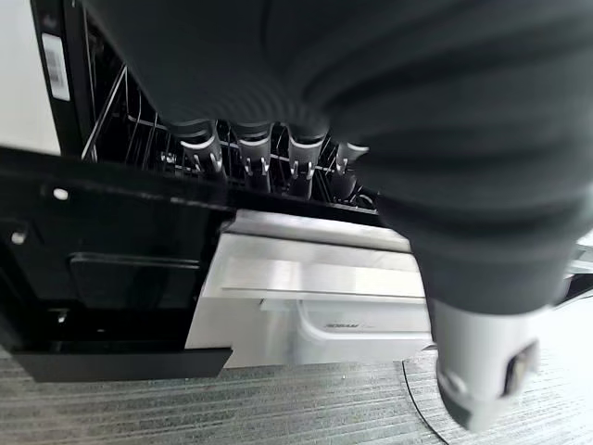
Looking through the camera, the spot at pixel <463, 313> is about 85 mm away.
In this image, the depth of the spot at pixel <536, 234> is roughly 65 mm.
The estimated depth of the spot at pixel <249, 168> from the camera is 151 mm.
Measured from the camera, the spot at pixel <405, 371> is 782 mm away.
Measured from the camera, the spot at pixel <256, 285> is 194 mm away.
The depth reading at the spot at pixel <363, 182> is 76 mm.
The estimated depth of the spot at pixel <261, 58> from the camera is 63 mm.
